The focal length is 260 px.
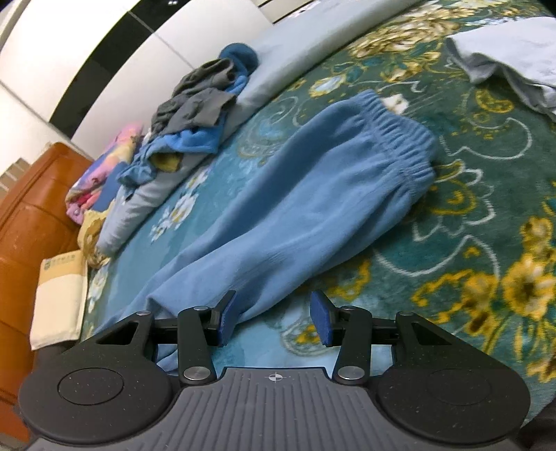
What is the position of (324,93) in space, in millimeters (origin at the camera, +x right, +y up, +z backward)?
(81, 235, -375)

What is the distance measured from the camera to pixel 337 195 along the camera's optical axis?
202 millimetres

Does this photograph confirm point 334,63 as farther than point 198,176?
No

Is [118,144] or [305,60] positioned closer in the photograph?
[305,60]

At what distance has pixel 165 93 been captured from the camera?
1551 mm

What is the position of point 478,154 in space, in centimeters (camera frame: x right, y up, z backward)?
(16.9, 6.9, -16.0)

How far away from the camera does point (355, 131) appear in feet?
0.680

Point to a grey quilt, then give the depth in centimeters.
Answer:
(278, 59), 50.9 centimeters

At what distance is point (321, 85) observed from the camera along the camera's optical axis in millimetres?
399

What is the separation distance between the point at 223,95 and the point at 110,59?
1.636 metres

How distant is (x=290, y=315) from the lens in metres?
0.210

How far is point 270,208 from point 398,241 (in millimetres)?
127

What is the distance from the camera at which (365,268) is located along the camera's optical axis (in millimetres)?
188

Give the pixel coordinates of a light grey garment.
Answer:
(513,59)

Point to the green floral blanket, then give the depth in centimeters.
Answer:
(487, 194), 14.4 centimeters

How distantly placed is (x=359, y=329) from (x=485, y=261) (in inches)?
4.76

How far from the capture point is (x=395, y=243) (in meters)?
0.181

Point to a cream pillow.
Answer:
(59, 298)

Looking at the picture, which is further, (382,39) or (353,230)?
(382,39)

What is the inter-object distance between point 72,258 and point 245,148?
2.873ft

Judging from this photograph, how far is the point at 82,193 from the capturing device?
1.070 meters
